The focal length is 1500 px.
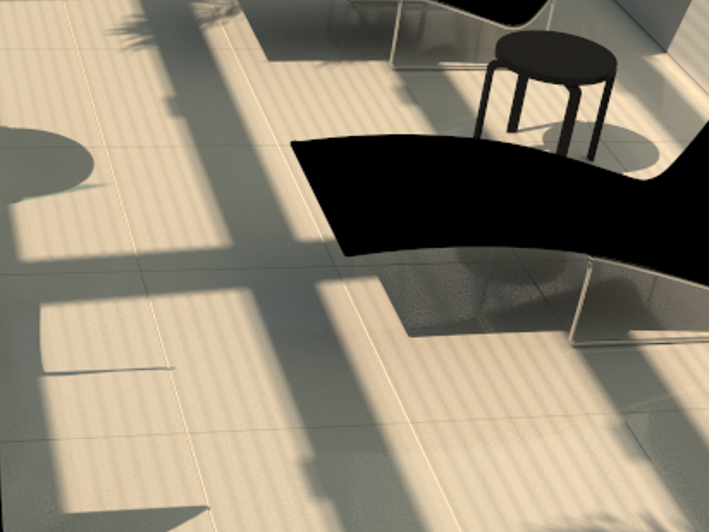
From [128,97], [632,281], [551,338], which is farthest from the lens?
[128,97]

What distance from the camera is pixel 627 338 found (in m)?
6.23

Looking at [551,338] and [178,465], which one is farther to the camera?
[551,338]

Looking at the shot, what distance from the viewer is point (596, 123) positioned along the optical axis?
760 centimetres

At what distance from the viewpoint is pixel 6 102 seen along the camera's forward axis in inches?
294

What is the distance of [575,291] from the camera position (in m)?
6.52

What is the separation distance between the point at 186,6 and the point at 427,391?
3.81 metres

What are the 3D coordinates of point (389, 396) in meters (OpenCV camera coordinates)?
(0.13, 0.48, 5.65)

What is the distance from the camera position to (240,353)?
5.78 metres

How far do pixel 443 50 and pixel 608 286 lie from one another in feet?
8.14

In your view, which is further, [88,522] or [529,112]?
[529,112]

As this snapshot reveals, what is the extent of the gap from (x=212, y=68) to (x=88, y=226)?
6.04ft

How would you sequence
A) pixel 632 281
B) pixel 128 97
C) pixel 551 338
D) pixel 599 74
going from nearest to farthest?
1. pixel 551 338
2. pixel 632 281
3. pixel 599 74
4. pixel 128 97

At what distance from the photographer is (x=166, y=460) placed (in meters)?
5.13

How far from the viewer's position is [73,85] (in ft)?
25.4

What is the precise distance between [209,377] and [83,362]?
47 centimetres

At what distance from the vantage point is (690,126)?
816 centimetres

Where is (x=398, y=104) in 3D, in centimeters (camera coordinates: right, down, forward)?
(21, -78, 798)

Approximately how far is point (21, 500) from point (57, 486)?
0.14m

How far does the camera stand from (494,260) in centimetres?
667

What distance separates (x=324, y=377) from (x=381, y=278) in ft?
2.71

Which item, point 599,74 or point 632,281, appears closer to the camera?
point 632,281

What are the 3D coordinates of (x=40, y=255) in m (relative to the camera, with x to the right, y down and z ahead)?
(-1.28, -0.05, 6.24)
